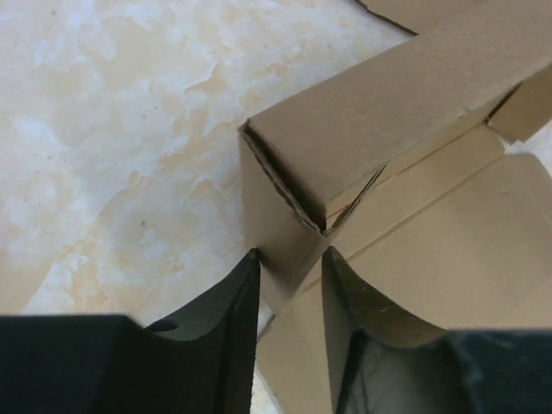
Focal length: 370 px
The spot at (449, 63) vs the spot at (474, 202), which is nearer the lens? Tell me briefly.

The spot at (449, 63), it seems.

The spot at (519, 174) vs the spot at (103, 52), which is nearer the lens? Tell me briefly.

The spot at (103, 52), it seems.

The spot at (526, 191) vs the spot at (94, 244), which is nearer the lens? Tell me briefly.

The spot at (94, 244), it seems.

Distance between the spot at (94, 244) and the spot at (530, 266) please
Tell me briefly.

Looks like 0.270 metres.

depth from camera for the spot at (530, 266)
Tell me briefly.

The spot at (530, 266) sits about 0.242 metres away.

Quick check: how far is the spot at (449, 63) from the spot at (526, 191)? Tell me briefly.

Around 0.193 metres, point to point.

